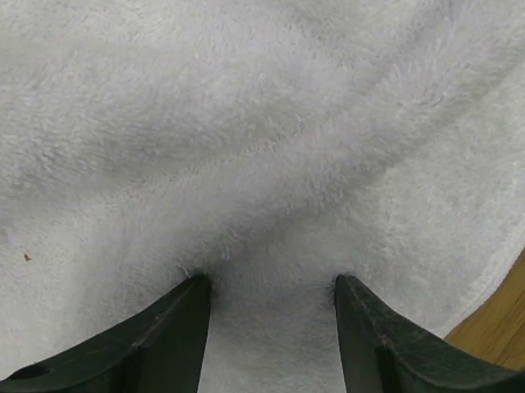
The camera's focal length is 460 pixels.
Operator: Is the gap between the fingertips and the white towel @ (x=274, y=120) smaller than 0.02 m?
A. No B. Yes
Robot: A.
